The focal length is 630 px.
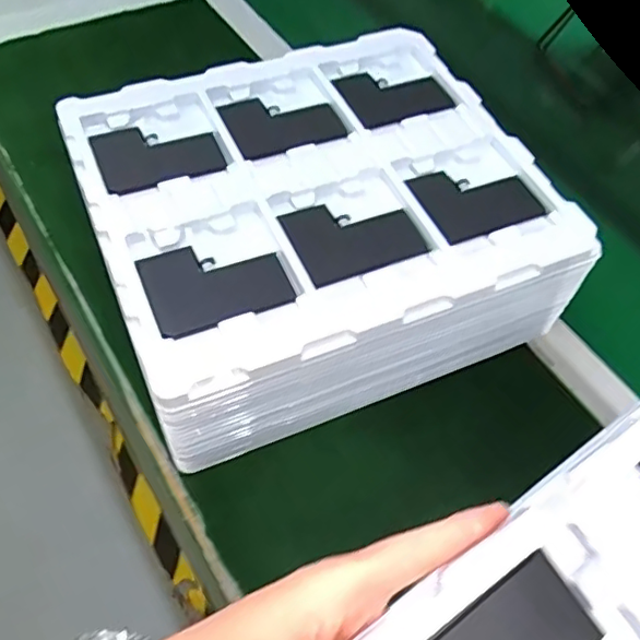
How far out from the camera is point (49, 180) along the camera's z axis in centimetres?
56.1

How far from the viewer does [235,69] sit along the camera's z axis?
0.523 metres

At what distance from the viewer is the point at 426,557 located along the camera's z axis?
0.831 ft

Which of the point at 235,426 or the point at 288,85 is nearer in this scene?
the point at 235,426

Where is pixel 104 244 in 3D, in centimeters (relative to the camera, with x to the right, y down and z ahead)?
(-14.4, -5.1, 41.8)

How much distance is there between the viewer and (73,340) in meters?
1.323

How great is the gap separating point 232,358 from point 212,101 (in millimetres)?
243

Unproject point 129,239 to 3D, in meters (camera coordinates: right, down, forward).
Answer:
(-0.126, -0.053, 0.416)

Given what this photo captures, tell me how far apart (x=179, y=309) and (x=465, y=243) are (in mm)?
200

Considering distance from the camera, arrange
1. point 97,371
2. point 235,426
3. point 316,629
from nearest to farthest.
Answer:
point 316,629 < point 235,426 < point 97,371

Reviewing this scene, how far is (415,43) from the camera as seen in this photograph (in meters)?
0.553

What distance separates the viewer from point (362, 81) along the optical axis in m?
0.537

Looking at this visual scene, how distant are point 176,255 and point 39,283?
1128mm

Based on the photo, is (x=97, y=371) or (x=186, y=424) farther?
(x=97, y=371)

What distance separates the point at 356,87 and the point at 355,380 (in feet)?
0.854

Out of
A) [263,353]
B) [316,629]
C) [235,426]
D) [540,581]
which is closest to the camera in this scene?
[316,629]

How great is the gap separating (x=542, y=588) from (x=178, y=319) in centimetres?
24.6

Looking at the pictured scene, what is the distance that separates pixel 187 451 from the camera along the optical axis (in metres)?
0.409

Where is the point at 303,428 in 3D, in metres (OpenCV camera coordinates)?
(-0.012, 0.079, 0.458)

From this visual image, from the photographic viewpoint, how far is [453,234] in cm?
44.0

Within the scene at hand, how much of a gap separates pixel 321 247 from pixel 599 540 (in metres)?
0.245

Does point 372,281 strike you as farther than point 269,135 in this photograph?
No

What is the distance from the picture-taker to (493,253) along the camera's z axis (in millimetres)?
429
